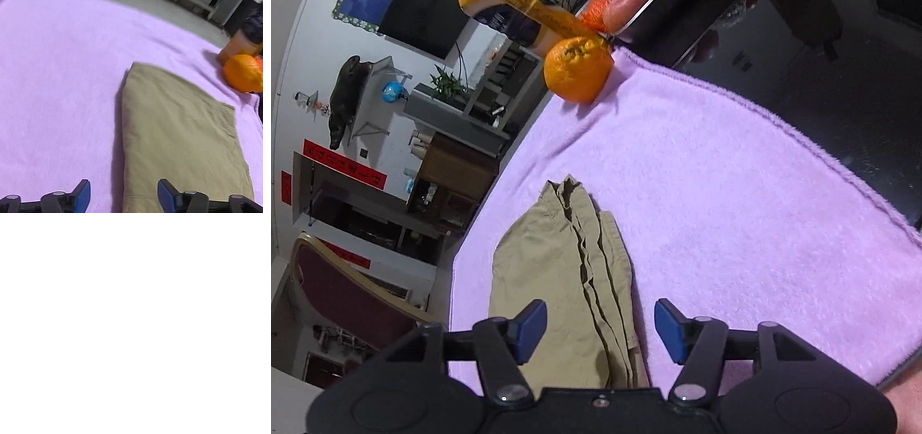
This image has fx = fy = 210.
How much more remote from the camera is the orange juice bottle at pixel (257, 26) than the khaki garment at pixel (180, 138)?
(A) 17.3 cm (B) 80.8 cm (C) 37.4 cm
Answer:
(A) 17.3 cm
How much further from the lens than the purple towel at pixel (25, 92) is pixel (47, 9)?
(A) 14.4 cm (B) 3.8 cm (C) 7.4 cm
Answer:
(A) 14.4 cm
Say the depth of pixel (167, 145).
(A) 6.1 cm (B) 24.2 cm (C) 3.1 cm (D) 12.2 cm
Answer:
(B) 24.2 cm
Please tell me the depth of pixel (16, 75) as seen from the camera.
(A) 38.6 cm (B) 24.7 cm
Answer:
(B) 24.7 cm
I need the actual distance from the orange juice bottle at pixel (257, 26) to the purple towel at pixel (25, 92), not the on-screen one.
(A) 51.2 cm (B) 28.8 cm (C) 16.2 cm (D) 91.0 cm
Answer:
(A) 51.2 cm
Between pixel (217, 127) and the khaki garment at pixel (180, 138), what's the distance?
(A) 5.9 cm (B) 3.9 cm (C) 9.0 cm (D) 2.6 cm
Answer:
(C) 9.0 cm
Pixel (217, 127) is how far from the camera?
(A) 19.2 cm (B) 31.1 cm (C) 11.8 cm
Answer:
(B) 31.1 cm
